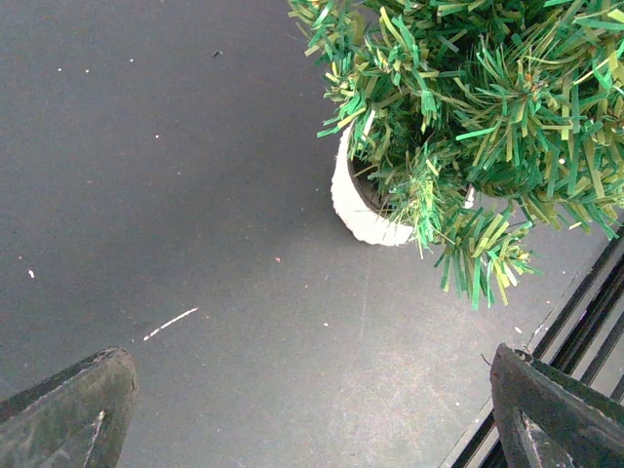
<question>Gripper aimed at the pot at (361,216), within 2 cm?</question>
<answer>no</answer>
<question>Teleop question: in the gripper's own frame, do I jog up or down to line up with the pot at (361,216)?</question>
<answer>down</answer>
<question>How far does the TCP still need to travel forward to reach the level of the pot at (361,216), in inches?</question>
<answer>7.5 in</answer>
